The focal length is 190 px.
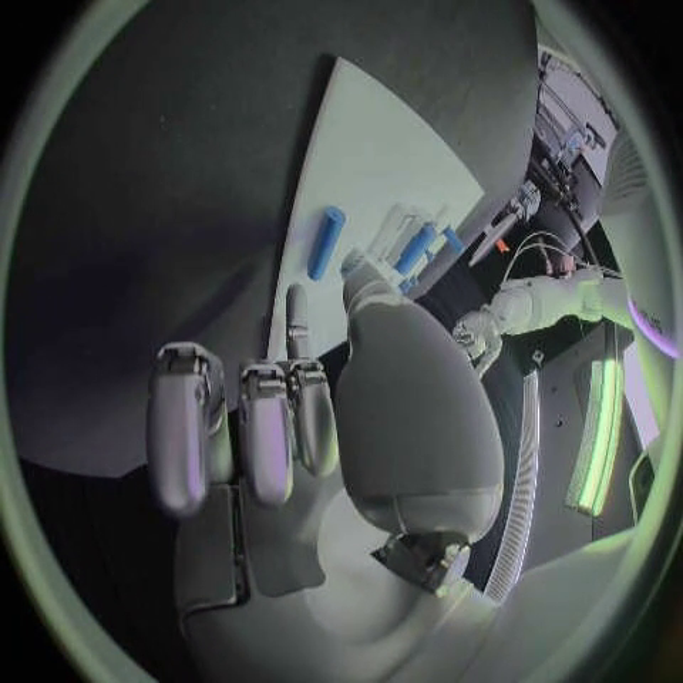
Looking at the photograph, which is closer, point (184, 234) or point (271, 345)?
point (184, 234)

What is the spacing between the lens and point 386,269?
0.873 ft

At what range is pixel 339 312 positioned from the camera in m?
0.289

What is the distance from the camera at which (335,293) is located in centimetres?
23.0

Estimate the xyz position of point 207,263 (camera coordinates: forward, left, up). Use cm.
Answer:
(9.5, 7.7, 3.7)

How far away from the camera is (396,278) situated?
322mm

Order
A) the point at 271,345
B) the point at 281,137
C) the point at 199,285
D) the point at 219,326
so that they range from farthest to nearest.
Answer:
1. the point at 271,345
2. the point at 219,326
3. the point at 199,285
4. the point at 281,137

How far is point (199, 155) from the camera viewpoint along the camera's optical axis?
0.053 meters

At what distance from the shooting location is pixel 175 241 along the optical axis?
7.2 cm

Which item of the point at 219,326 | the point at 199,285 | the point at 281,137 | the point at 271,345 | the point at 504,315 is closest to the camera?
the point at 281,137

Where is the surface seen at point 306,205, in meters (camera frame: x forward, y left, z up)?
(0.107, 0.019, 0.068)

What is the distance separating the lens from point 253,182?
80mm

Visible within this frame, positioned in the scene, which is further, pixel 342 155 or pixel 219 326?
pixel 219 326

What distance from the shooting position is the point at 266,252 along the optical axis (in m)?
0.122

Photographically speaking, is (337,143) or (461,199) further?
(461,199)

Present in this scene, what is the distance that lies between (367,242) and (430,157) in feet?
0.299

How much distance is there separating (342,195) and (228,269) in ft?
0.283

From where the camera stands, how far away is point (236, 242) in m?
0.100

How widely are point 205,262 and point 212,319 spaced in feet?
0.158

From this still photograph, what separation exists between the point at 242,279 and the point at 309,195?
0.066 metres

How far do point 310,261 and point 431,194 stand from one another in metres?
0.155

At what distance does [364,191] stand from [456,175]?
147mm

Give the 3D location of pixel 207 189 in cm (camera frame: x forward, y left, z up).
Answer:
(6.6, 6.0, 5.7)
